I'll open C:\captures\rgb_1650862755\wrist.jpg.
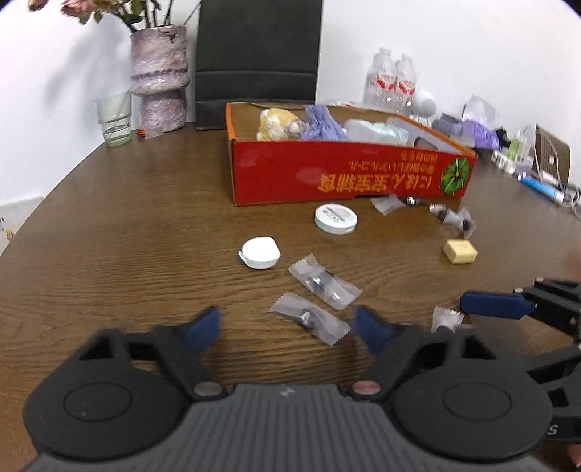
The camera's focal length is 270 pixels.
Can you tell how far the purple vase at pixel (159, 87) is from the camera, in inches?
17.2 inches
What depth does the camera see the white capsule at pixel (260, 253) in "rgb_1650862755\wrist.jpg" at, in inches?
8.0 inches
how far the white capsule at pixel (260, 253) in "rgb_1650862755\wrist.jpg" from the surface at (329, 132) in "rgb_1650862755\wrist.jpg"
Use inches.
8.3 inches
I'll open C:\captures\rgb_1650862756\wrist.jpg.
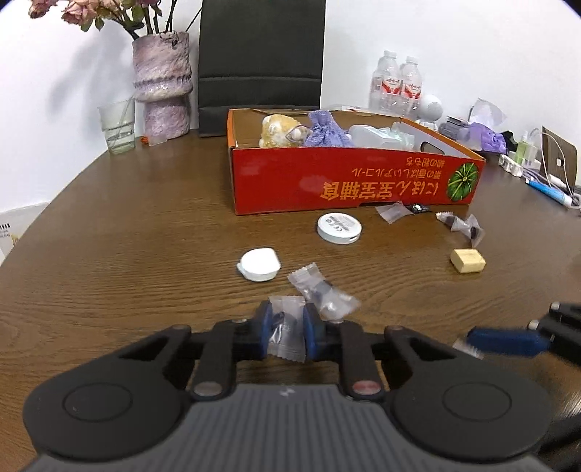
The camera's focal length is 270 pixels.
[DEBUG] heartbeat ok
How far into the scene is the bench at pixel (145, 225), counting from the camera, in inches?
9.9 inches
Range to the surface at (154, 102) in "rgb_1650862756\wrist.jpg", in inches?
18.2 inches
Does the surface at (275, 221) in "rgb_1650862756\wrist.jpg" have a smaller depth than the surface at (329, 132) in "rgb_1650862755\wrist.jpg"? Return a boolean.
true
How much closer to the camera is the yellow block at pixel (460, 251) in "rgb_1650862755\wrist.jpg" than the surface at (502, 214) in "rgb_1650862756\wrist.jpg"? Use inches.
3.9 inches
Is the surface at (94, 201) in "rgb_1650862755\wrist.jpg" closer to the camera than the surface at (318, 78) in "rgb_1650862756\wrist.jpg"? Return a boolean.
true
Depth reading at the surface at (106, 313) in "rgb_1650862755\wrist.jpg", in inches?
6.2 inches
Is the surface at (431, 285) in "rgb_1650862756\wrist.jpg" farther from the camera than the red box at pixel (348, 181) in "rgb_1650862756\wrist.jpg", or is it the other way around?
the red box at pixel (348, 181) in "rgb_1650862756\wrist.jpg"
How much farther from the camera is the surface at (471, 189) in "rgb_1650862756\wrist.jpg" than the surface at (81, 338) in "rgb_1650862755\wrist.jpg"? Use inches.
6.9 inches
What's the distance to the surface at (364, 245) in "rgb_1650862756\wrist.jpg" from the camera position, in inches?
9.5 inches
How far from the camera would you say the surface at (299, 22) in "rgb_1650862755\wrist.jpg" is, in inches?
16.5 inches
